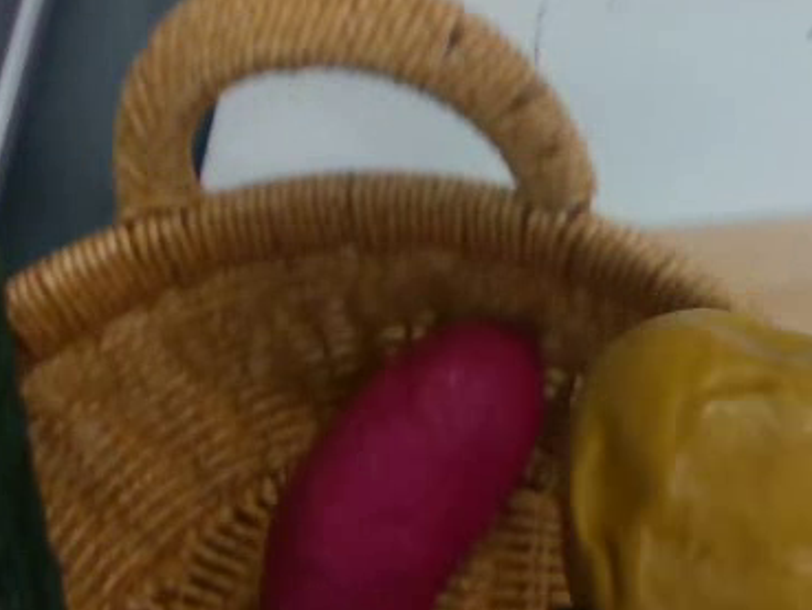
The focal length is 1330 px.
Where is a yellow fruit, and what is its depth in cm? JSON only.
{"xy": [758, 545], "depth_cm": 15.5}
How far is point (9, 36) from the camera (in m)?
0.551
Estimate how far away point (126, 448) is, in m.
0.343
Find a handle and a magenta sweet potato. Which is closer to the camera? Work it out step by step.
Handle: pixel (287, 16), depth ≈ 26.1 cm
Magenta sweet potato: pixel (414, 470), depth ≈ 29.6 cm
Compare the depths: 26.1 < 29.6
Answer: handle
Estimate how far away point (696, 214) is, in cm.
37.7
